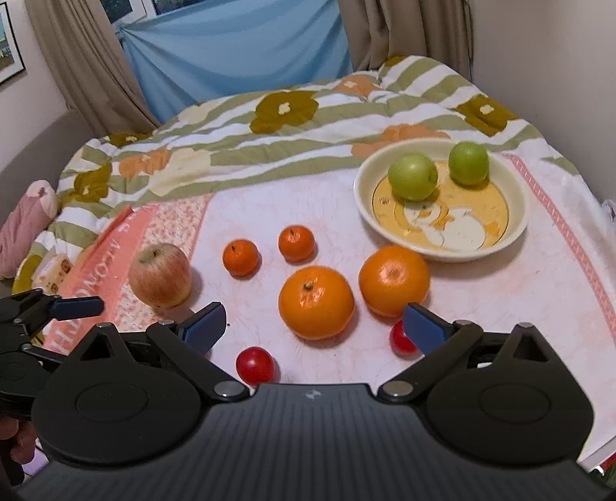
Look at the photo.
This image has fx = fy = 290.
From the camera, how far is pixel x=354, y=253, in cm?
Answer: Around 28.4 cm.
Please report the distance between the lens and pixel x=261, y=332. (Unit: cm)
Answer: It's about 24.6 cm away.
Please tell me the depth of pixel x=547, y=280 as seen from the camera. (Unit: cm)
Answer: That's 20.9 cm.
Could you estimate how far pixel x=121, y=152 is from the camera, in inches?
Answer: Looks like 41.3 in.
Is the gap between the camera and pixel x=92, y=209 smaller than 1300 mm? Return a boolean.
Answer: true
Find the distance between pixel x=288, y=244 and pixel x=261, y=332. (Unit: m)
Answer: My estimate is 0.089 m.
